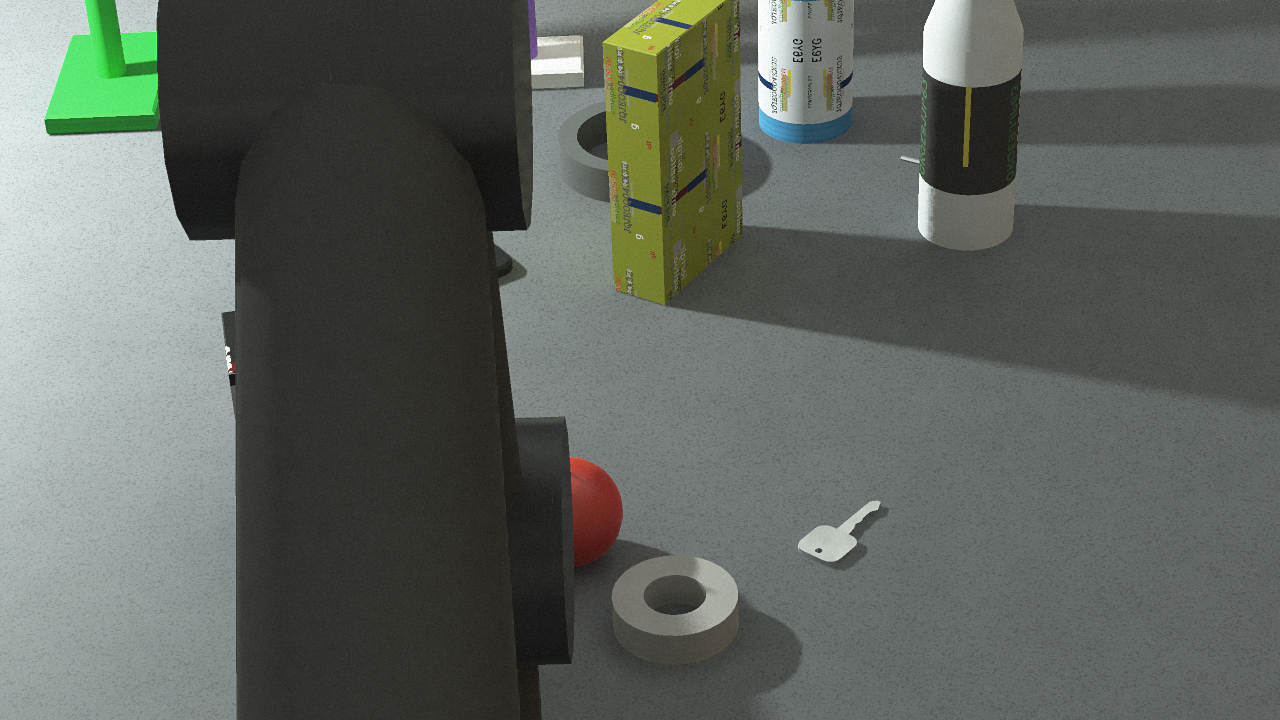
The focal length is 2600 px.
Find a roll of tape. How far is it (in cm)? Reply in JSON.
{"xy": [680, 630], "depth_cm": 130.0}
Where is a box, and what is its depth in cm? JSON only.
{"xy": [673, 143], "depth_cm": 153.4}
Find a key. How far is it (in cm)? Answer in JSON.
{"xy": [835, 540], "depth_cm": 138.2}
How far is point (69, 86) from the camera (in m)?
1.815
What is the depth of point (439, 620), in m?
0.702
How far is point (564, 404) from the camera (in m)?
1.500
